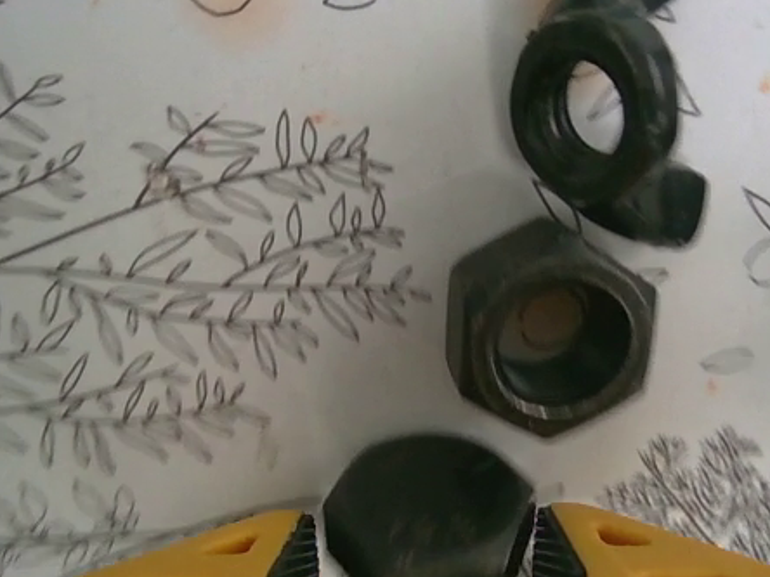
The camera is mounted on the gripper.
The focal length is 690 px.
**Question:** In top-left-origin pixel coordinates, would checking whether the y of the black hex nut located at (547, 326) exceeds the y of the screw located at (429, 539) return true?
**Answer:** no

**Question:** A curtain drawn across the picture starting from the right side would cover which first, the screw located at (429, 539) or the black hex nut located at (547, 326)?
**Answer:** the black hex nut

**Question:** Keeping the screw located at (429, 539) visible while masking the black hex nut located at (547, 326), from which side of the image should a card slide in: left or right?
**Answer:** right

